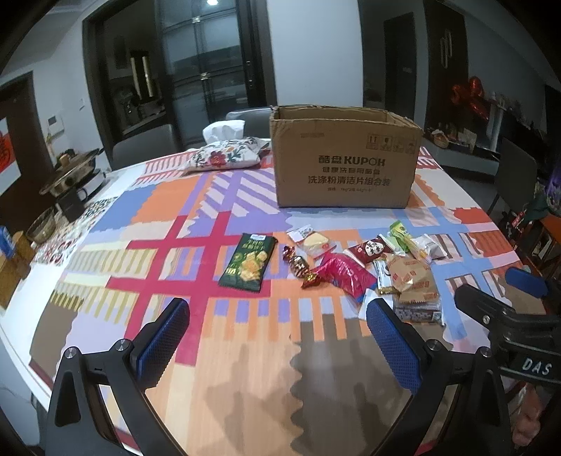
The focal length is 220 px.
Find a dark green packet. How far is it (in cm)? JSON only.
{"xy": [248, 263], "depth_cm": 26.5}
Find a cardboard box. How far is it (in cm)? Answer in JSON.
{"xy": [343, 157], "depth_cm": 28.9}
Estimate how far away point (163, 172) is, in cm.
58.0
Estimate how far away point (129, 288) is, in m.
0.258
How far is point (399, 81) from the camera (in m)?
2.140
